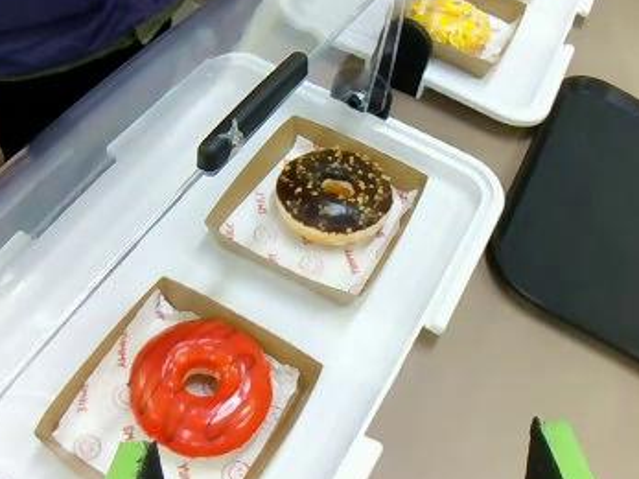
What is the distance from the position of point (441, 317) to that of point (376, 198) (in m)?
0.11

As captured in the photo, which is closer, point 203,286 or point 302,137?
point 203,286

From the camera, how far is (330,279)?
1.650 ft

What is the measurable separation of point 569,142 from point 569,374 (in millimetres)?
269

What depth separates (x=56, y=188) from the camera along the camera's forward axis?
1.608 feet

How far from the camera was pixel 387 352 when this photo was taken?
470mm

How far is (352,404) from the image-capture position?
44.3 centimetres

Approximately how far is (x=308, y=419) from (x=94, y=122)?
28.3cm

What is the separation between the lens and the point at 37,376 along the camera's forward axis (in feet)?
1.40

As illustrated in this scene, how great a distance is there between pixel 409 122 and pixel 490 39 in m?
0.18

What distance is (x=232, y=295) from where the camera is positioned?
489 millimetres

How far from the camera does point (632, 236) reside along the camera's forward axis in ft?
1.92

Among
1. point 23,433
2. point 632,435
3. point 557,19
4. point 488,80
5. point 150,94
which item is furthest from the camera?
point 557,19

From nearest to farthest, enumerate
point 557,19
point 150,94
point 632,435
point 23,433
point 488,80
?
1. point 23,433
2. point 632,435
3. point 150,94
4. point 488,80
5. point 557,19

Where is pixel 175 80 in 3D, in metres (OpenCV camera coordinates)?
(-0.124, -0.138, 0.558)

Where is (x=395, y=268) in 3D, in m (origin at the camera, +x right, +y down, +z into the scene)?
(0.059, 0.022, 0.518)

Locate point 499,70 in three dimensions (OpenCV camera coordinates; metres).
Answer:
(0.198, -0.184, 0.696)

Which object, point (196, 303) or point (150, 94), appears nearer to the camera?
point (196, 303)

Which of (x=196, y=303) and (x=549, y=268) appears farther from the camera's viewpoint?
(x=549, y=268)

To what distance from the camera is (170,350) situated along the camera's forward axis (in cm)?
40.6

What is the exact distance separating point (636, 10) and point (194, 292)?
2.575 feet

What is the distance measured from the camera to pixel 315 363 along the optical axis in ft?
1.43

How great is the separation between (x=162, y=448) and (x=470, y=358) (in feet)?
0.76
